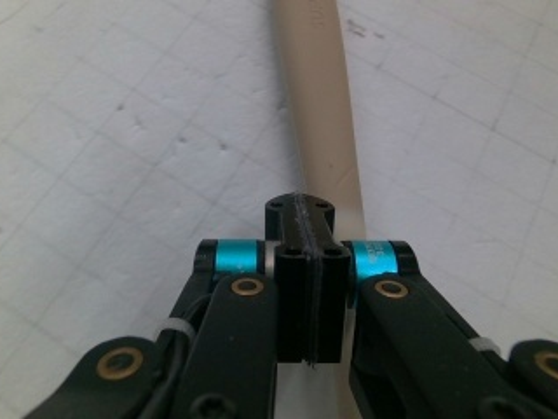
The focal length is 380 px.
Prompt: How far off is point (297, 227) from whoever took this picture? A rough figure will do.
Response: Roughly 8 centimetres.

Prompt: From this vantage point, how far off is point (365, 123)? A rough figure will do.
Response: Around 14 centimetres.

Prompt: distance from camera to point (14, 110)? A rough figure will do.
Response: I'd estimate 13 centimetres.

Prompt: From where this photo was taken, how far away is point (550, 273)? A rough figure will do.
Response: About 13 centimetres.

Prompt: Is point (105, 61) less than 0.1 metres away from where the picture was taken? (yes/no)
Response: No

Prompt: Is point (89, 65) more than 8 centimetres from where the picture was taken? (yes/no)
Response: Yes

